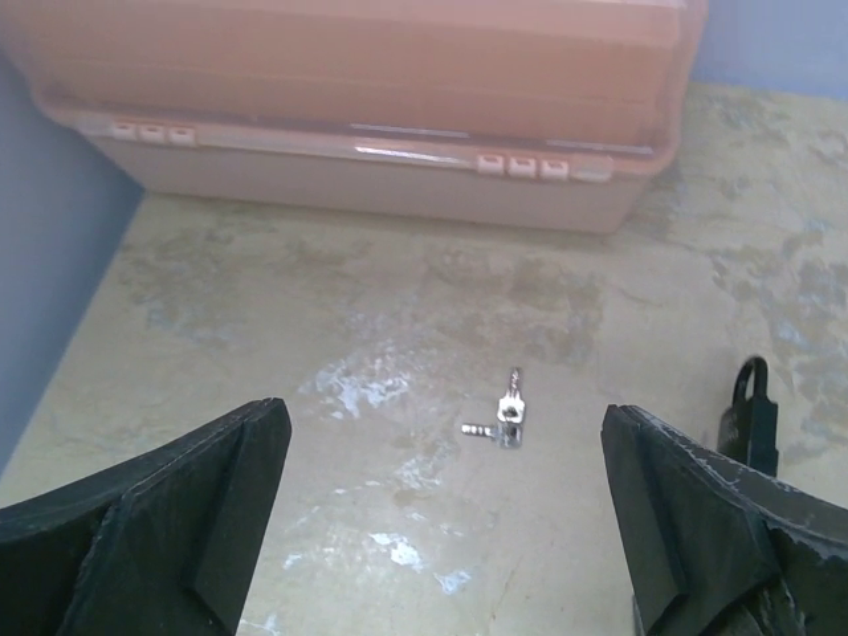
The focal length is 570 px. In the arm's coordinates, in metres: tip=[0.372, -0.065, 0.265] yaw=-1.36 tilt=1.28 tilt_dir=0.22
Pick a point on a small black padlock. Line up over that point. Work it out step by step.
Small black padlock: at (747, 427)
Spot straight below the gripper: (472, 523)
Offset right in the picture ≈ 0.169 m
Offset up in the picture ≈ 0.049 m
Picture right, in the arm's axes = (cos(yaw), sin(yaw)) = (cos(-1.36), sin(-1.36)) = (0.209, -0.978)
Picture up, in the arm's axes = (-sin(yaw), cos(yaw)) = (0.978, 0.209)
Move = offset right × picture right + offset up × picture up = 0.169 × (0.209, -0.978) + 0.049 × (0.978, 0.209) = (0.083, -0.155) m
Target = tip + move = (0.372, -0.065) + (0.083, -0.155) = (0.455, -0.220) m
Length of the move = √(0.083² + (-0.155)²) = 0.176 m
Lined up before the move (within 0.02 m)? 0.176 ≥ 0.02, so no
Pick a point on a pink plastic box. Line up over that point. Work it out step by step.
Pink plastic box: at (482, 111)
Spot straight below the gripper: (472, 523)
Offset right in the picture ≈ 0.010 m
Offset up in the picture ≈ 0.216 m
Picture right, in the arm's axes = (cos(yaw), sin(yaw)) = (cos(-1.36), sin(-1.36)) = (0.209, -0.978)
Picture up, in the arm's axes = (-sin(yaw), cos(yaw)) = (0.978, 0.209)
Move = offset right × picture right + offset up × picture up = 0.010 × (0.209, -0.978) + 0.216 × (0.978, 0.209) = (0.213, 0.035) m
Target = tip + move = (0.372, -0.065) + (0.213, 0.035) = (0.585, -0.030) m
Length of the move = √(0.213² + 0.035²) = 0.216 m
Lined up before the move (within 0.02 m)? 0.216 ≥ 0.02, so no
